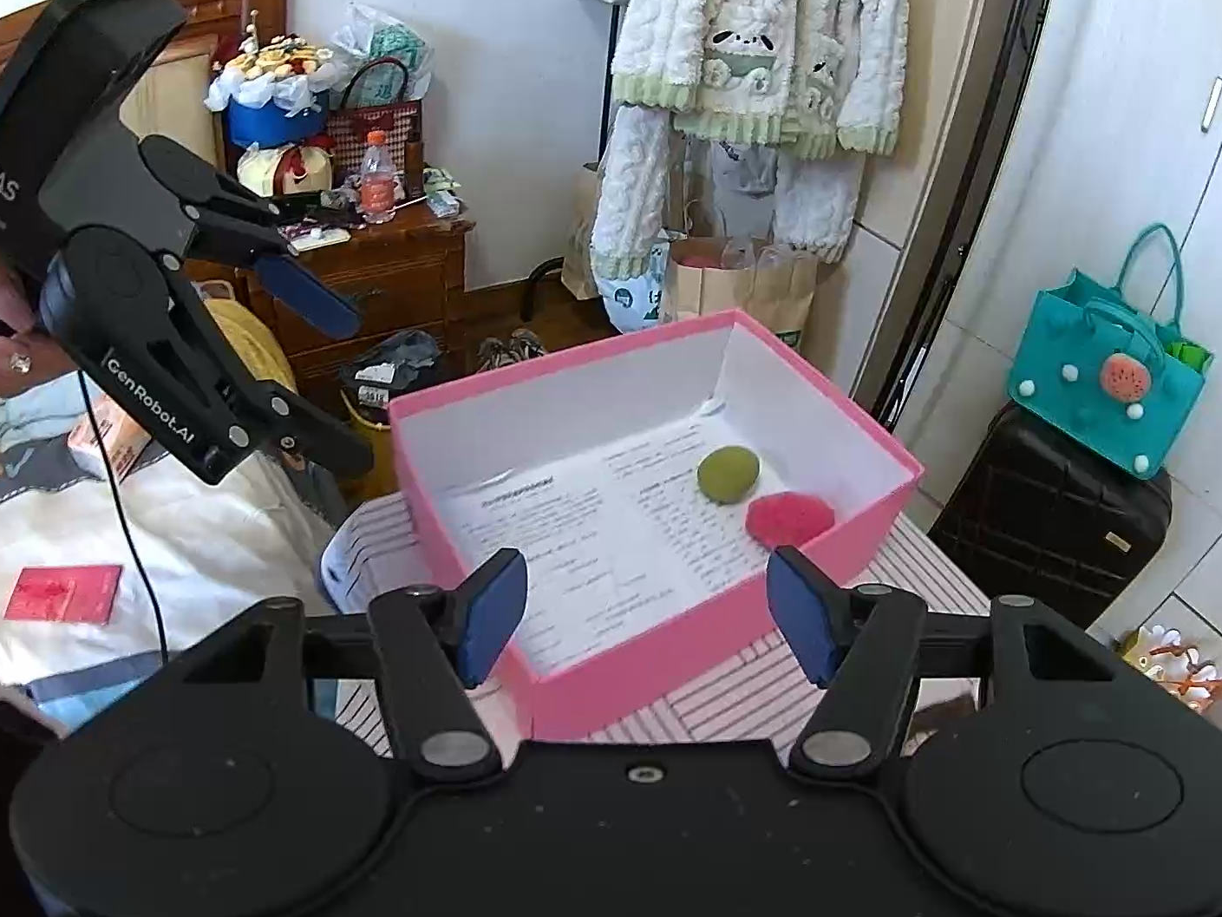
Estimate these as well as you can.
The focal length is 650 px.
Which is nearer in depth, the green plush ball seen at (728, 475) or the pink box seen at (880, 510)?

It's the pink box.

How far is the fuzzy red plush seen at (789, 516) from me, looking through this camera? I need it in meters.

Roughly 0.454 m.

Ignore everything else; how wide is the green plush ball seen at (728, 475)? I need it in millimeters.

Maybe 50 mm.

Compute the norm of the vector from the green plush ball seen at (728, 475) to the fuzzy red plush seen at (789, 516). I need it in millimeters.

That's roughly 58 mm.

